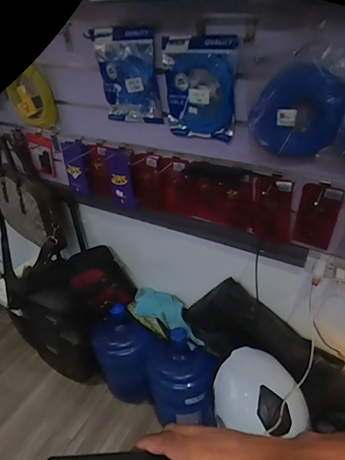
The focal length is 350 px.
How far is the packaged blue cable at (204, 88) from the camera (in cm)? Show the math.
Edges: (202, 35), (202, 138)
Actual span ≈ 25.2 cm
Span in the image = 138 − 35 = 103 px
Depth = focal length × actual span / span in the image = 350 × 25.2 / 103 = 85.6 cm
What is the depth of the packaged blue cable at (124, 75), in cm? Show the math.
Edges: (123, 27), (123, 121)
Actual span ≈ 25.4 cm
Span in the image = 121 − 27 = 94 px
Depth = focal length × actual span / span in the image = 350 × 25.4 / 94 = 94.6 cm
